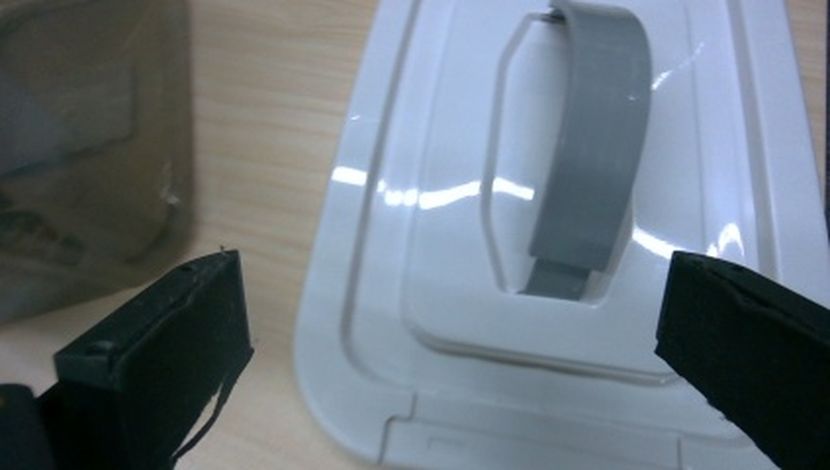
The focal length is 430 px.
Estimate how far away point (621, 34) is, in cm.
13.3
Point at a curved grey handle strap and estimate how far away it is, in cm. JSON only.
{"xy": [586, 196], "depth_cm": 12.9}
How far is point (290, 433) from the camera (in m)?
0.150
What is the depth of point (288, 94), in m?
0.202
